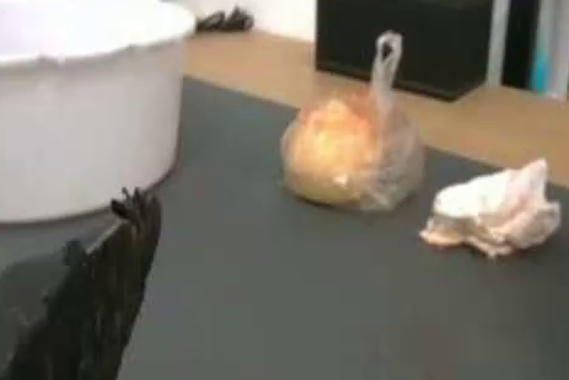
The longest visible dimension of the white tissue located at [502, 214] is 9.5 cm.
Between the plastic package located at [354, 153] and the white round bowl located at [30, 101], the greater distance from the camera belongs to the plastic package.
